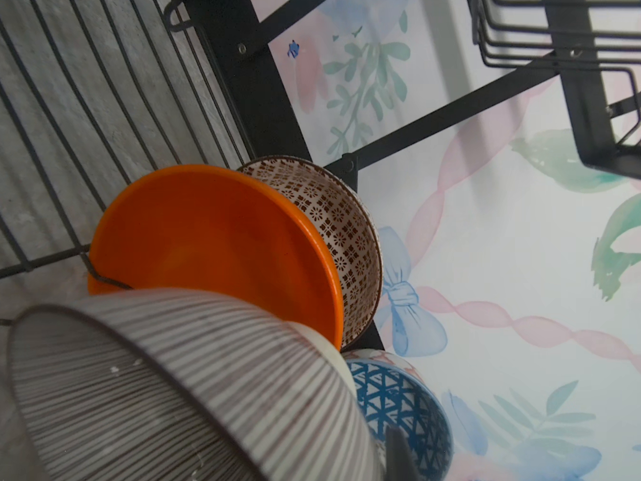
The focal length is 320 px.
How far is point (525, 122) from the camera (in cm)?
26.0
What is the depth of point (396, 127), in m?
0.288
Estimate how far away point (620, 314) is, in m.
0.286
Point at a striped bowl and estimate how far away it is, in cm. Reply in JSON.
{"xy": [168, 471], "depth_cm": 11.0}
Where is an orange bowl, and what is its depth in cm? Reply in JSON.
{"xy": [197, 229], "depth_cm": 14.1}
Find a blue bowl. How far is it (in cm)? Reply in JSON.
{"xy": [397, 401], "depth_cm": 26.3}
